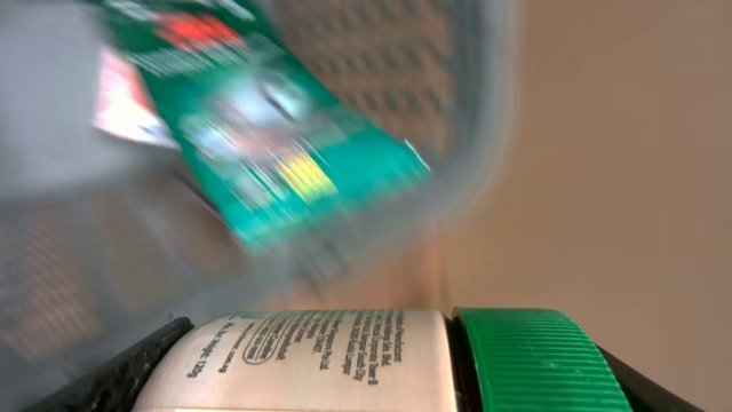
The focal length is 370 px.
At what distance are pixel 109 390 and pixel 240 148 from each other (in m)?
0.196

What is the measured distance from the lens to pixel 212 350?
72mm

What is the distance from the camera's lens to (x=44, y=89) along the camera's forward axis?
28.4cm

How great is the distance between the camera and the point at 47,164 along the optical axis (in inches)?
11.55

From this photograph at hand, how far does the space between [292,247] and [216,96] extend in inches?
5.78

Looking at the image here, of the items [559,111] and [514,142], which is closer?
[559,111]

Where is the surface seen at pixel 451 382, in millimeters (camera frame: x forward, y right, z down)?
(62, 14, 30)

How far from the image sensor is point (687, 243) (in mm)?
406

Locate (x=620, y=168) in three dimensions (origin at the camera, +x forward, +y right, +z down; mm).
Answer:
(436, 300, -44)

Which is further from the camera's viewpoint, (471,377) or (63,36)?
(63,36)

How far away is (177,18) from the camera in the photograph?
311 millimetres

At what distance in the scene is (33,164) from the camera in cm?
28.8

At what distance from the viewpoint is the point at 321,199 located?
223 millimetres

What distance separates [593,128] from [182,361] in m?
0.501

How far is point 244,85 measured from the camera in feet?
0.938

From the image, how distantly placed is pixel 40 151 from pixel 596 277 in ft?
2.028

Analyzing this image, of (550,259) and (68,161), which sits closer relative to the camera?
(68,161)
